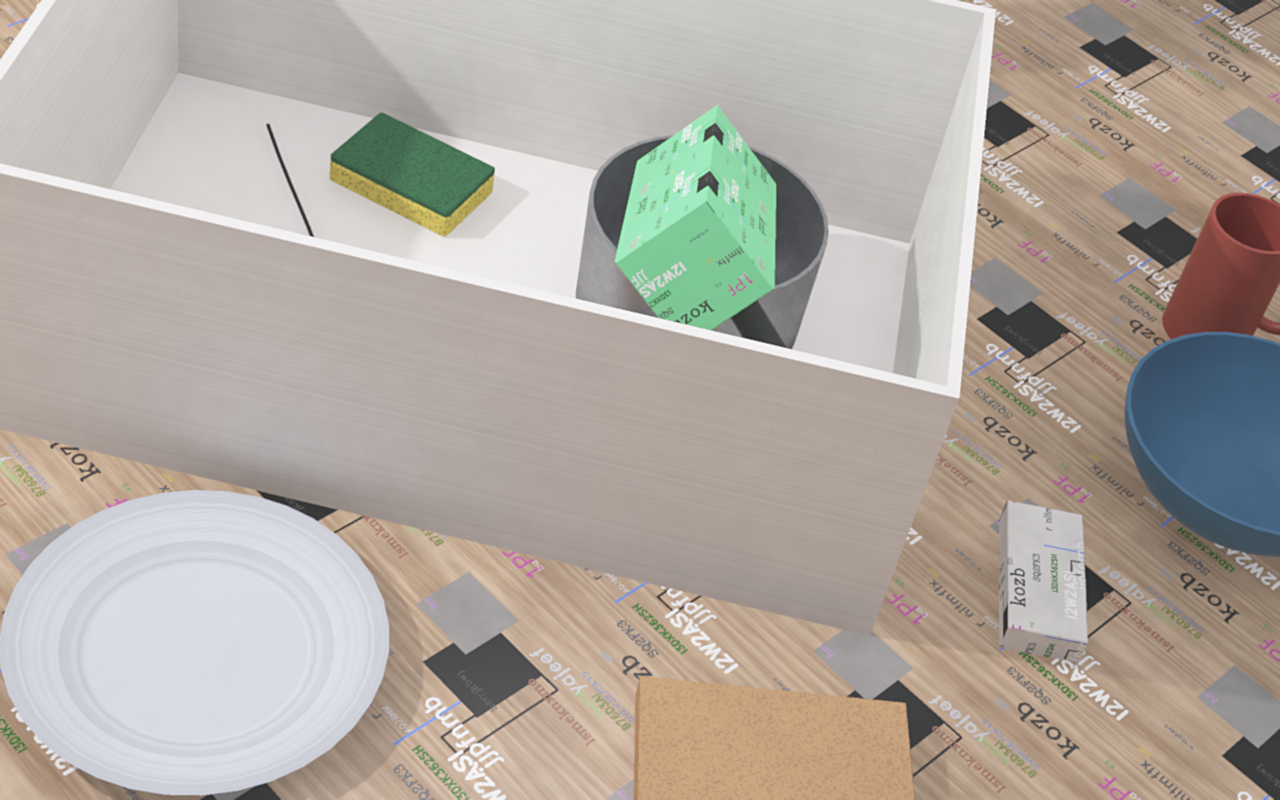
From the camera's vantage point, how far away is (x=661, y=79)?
152.3 cm

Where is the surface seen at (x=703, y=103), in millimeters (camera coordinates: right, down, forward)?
(47, -222, 1532)

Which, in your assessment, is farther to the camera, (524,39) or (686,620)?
(524,39)

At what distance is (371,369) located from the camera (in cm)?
122.5

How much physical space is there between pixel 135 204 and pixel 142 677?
0.277 m

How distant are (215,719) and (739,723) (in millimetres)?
308

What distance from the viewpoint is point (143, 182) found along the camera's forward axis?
1.505 m

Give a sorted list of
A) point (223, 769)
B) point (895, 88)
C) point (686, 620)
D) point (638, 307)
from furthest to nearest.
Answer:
point (895, 88) > point (638, 307) > point (686, 620) > point (223, 769)

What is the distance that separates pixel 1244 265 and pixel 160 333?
2.530ft

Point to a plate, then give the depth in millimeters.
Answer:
(194, 642), 1225 millimeters

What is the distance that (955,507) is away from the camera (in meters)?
1.404

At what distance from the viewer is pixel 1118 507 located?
56.21 inches

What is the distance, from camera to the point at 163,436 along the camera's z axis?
4.266 feet

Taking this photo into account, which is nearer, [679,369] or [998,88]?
[679,369]

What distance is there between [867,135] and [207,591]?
0.601m

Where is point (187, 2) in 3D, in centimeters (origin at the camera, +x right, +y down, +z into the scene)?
(-34.3, -30.1, 155.1)

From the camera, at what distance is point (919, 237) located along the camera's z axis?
1.523m

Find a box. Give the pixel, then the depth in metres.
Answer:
(1042, 582), 1.338 metres

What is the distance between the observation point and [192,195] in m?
1.503
